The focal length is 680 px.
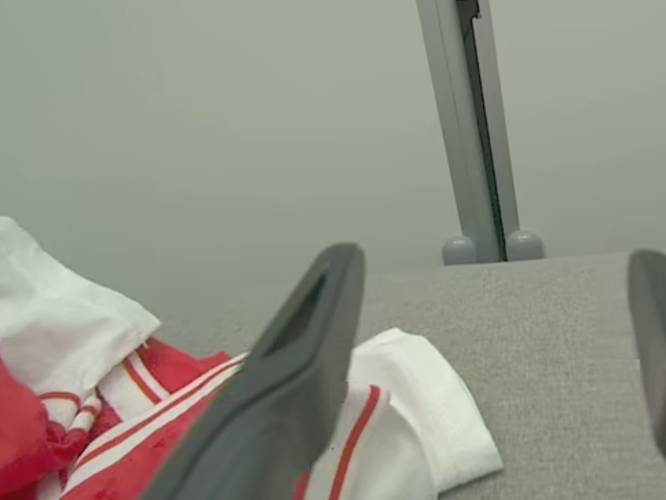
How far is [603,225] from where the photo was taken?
65.0 centimetres

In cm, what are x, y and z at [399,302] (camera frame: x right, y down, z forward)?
(3.8, 3.0, 39.1)

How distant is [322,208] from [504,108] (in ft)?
0.75

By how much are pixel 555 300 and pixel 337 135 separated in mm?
394

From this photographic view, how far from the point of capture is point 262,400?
0.262ft

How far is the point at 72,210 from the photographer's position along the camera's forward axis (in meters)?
0.85

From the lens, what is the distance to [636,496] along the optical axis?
217 millimetres

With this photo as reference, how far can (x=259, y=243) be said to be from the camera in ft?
2.60

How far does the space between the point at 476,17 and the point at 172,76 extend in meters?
0.32

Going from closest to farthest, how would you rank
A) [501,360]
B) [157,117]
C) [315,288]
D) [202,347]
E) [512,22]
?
[315,288], [501,360], [202,347], [512,22], [157,117]

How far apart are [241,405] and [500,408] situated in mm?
219

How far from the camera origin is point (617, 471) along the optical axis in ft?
0.75

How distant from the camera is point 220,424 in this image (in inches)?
3.03

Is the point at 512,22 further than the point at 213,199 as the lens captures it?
No

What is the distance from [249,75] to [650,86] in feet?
1.28

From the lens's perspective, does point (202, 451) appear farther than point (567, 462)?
No

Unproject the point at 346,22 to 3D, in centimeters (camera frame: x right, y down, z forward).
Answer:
(1.2, -21.3, 64.1)

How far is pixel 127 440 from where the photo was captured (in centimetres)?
25.7

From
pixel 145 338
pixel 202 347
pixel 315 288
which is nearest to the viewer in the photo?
pixel 315 288

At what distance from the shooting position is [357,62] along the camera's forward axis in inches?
25.83

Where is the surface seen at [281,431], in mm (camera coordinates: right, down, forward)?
(-5, 20, 79)

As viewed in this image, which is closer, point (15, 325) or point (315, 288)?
point (315, 288)

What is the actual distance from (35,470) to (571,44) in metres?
0.51
